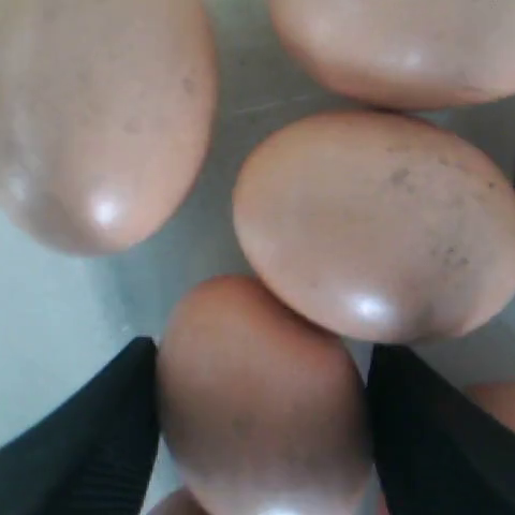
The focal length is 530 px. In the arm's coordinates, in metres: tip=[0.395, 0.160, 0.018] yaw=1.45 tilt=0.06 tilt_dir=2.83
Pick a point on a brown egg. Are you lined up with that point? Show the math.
Brown egg: pixel (92, 93)
Where the gripper would land: (262, 375)
Offset right in the image ≈ -0.031 m
Offset up in the image ≈ 0.062 m
Image right, in the arm's axes = (cos(yaw), sin(yaw)) = (cos(1.45), sin(1.45)) = (0.121, 0.993)
Image up, in the arm's axes = (-sin(yaw), cos(yaw)) = (-0.993, 0.121)
Move = offset right · image right + offset up · image up = -0.031 · (0.121, 0.993) + 0.062 · (-0.993, 0.121) = (-0.065, -0.023) m
New position = tip + move = (0.395, 0.160) + (-0.065, -0.023) = (0.330, 0.137) m
Distance to move = √((-0.065)² + (-0.023)²) = 0.069 m
Lined up (within 0.02 m)? 0.069 ≥ 0.02, so no
